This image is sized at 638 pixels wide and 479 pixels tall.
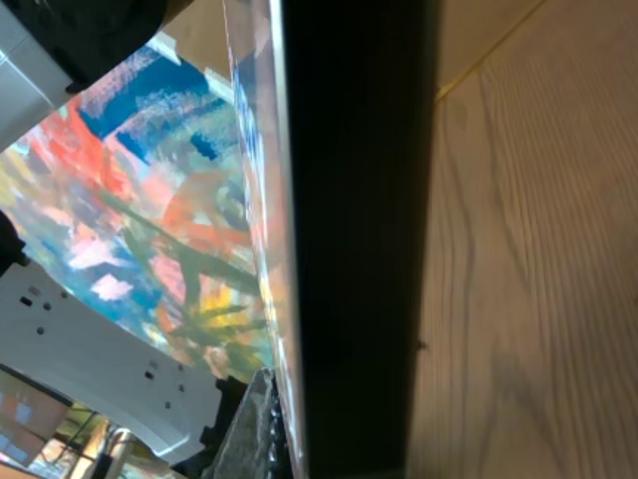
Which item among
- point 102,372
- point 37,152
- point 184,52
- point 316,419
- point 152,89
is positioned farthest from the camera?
point 37,152

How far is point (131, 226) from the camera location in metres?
1.15

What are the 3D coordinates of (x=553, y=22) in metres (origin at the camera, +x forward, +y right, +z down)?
(0.592, 0.283, -0.263)

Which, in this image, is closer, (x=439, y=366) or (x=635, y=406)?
(x=635, y=406)

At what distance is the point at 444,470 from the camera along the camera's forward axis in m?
0.38

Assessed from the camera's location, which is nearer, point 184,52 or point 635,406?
point 635,406

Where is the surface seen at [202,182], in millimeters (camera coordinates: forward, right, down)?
(1009, -250, -123)

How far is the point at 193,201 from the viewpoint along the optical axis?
41.38 inches

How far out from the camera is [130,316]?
140.7cm

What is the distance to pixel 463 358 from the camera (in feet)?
1.41

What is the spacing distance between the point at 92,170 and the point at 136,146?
0.491ft

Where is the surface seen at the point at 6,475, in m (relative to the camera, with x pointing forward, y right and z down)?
(2.822, -1.926, 1.458)

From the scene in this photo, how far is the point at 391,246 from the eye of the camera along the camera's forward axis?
0.148 ft

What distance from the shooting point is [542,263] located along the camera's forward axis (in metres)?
0.41

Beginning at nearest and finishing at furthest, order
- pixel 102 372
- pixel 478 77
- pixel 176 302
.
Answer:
pixel 102 372 → pixel 478 77 → pixel 176 302

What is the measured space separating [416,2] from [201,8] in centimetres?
83.7

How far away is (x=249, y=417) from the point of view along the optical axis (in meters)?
0.07

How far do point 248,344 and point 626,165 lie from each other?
3.843 ft

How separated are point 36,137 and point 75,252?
0.36m

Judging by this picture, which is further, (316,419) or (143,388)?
(143,388)

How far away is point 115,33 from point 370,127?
0.18 m

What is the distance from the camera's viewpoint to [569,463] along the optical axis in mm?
306

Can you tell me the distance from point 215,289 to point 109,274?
31.0 centimetres
